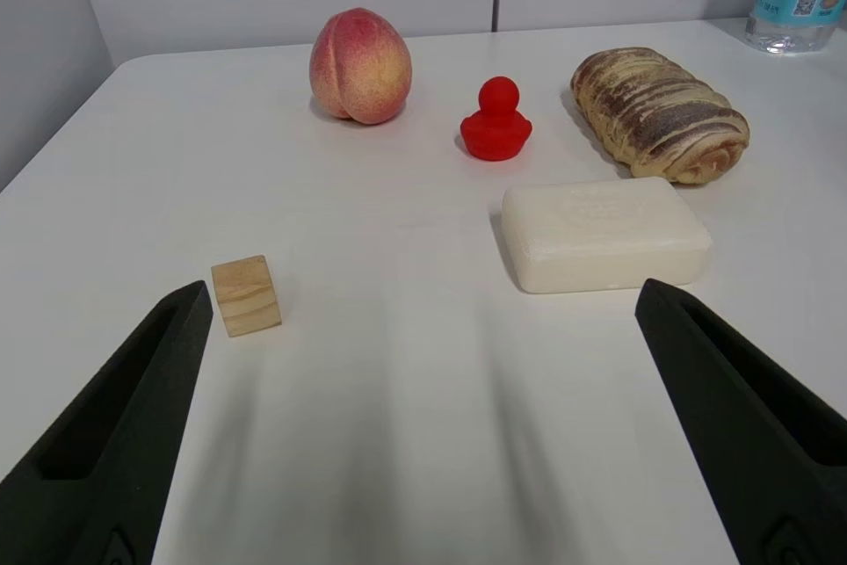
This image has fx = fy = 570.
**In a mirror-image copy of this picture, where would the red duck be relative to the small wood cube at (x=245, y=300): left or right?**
Left.

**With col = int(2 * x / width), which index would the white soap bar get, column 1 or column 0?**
Column 1.

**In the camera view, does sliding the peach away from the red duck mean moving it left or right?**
Left.

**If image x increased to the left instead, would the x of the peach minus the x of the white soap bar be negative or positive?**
Positive.

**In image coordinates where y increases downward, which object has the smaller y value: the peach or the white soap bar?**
The peach.

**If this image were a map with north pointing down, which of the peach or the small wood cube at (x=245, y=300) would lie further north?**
The small wood cube.

